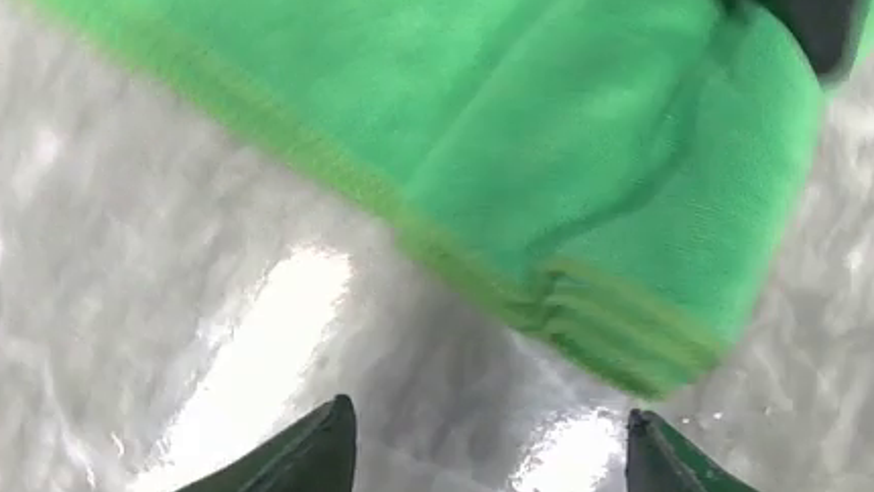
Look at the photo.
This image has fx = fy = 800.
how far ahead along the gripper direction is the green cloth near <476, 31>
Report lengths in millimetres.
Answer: The green cloth near <476, 31>: 127 millimetres.
